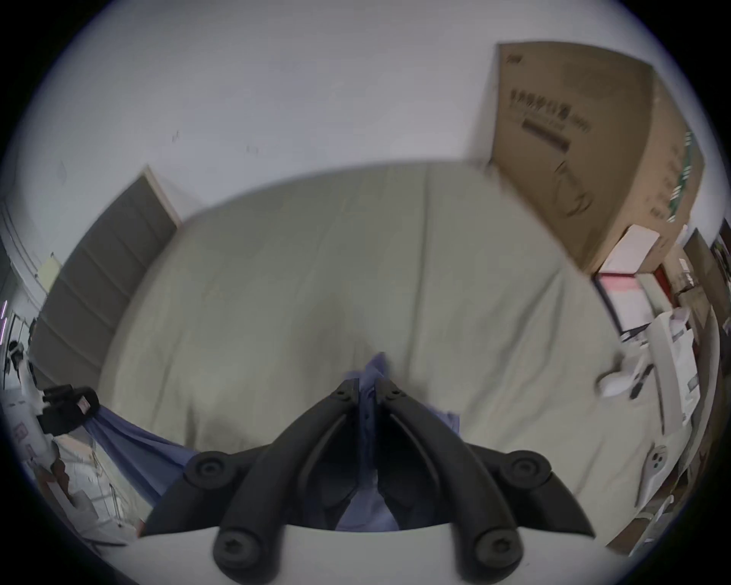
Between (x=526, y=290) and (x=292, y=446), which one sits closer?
(x=292, y=446)

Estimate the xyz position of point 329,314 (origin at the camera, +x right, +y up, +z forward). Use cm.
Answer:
(-5.9, -3.6, 35.6)

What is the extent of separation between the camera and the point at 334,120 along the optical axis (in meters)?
0.58

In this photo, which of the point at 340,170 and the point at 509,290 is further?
the point at 340,170

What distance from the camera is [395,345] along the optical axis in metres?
0.31

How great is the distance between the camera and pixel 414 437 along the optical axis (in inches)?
2.45

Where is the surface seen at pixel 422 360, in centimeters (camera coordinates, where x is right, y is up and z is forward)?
(8.0, -9.5, 28.7)

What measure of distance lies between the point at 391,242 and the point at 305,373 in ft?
0.98

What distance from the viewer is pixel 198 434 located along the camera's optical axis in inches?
9.72

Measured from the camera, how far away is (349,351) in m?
0.31

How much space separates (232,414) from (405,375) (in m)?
0.28

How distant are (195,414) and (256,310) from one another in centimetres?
23.8

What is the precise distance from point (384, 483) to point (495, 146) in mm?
951

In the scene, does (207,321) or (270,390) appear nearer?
(270,390)

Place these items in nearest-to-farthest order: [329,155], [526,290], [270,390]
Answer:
[270,390] < [526,290] < [329,155]

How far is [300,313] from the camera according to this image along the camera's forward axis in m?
0.37

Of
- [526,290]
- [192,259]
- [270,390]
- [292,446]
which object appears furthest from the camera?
[192,259]

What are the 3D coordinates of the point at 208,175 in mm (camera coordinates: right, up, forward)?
(-682, 511, 689)

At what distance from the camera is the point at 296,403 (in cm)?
27.5

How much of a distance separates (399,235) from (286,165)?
0.59 metres

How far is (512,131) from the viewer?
1.518 feet

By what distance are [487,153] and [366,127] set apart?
47.5 cm

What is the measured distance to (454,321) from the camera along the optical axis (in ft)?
1.03
